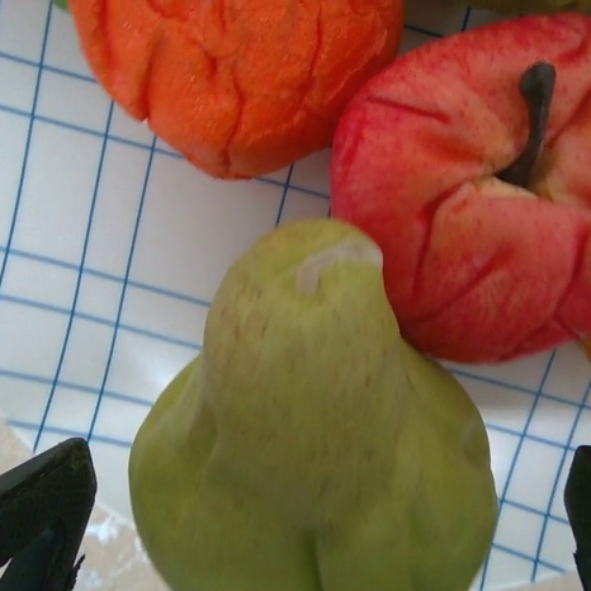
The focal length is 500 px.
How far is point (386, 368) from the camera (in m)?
0.065
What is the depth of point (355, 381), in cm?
6.2
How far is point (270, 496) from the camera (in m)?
0.065
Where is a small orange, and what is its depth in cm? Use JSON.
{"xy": [244, 83], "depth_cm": 7.8}
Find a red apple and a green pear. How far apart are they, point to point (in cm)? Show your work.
Red apple: at (514, 161), depth ≈ 7.2 cm
Green pear: at (311, 459), depth ≈ 6.3 cm
Gap in the image plane ≈ 5.0 cm
Depth gap = 7.2 − 6.3 = 0.9 cm
Straight-line distance = √(gap in the image plane² + depth gap²) = √(5.0² + 0.9²) = 5.1 cm
